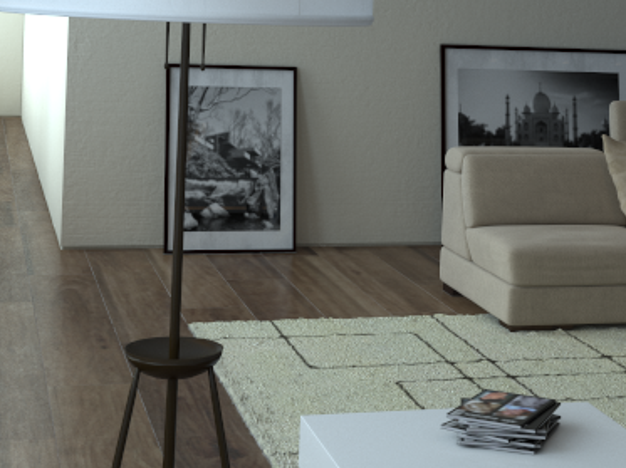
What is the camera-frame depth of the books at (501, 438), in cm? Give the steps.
Opposite edges: (457, 438), (559, 427)
Physical size parallel to the image plane ≈ 28.9 cm
Apparent size = √((559 - 457)² + (438 - 427)²) = 103 px
Focal length ≈ 1490 px
Distance from the camera = focal length × physical size / apparent size = 1490 × 28.9 / 103 = 418.1 cm
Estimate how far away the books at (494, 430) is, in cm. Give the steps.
Opposite edges: (443, 428), (559, 423)
Physical size parallel to the image plane ≈ 32.9 cm
Apparent size = √((559 - 443)² + (428 - 423)²) = 116 px
Distance from the camera = focal length × physical size / apparent size = 1490 × 32.9 / 116 = 422.6 cm
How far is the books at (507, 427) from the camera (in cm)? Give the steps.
Opposite edges: (449, 423), (559, 404)
Physical size parallel to the image plane ≈ 31.5 cm
Apparent size = √((559 - 449)² + (423 - 404)²) = 112 px
Distance from the camera = focal length × physical size / apparent size = 1490 × 31.5 / 112 = 419.1 cm
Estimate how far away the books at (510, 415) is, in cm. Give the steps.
Opposite edges: (449, 413), (555, 418)
Physical size parallel to the image plane ≈ 30.1 cm
Apparent size = √((555 - 449)² + (418 - 413)²) = 106 px
Distance from the camera = focal length × physical size / apparent size = 1490 × 30.1 / 106 = 423.1 cm
